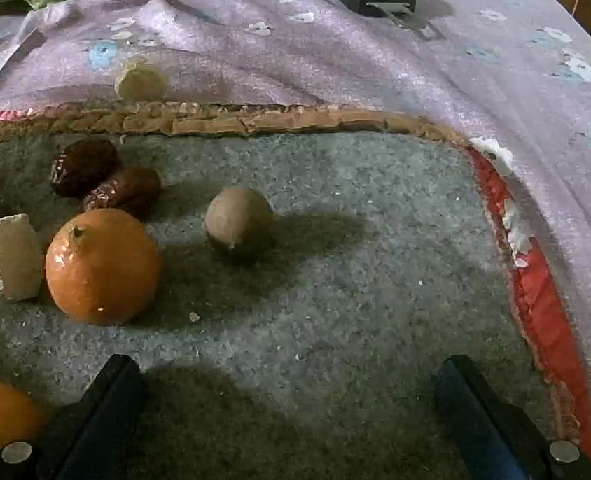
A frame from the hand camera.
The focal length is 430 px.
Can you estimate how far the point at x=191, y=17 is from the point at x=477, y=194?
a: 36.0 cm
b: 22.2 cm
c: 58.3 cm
b
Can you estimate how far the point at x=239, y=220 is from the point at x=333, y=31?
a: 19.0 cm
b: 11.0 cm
a
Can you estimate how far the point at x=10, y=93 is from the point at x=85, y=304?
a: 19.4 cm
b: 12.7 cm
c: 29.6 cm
a
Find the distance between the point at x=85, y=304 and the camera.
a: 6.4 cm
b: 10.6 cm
b
